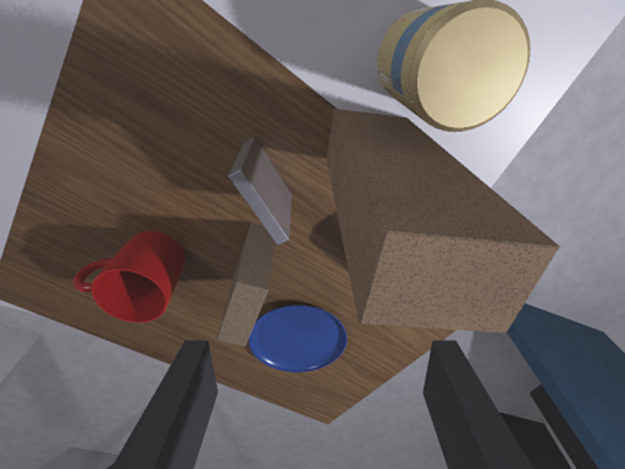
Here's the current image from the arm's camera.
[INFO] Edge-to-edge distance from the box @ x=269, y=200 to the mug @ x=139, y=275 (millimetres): 133
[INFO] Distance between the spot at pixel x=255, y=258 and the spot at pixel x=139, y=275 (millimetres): 173
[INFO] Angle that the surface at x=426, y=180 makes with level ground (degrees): 90
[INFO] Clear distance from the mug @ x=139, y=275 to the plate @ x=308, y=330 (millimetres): 118
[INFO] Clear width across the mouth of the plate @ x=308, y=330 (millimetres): 137
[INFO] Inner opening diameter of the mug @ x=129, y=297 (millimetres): 70
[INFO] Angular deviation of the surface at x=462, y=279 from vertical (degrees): 90
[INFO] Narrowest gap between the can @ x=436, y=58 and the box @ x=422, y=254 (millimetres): 13
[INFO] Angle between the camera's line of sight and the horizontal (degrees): 58
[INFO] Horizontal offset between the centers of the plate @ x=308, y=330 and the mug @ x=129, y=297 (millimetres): 223
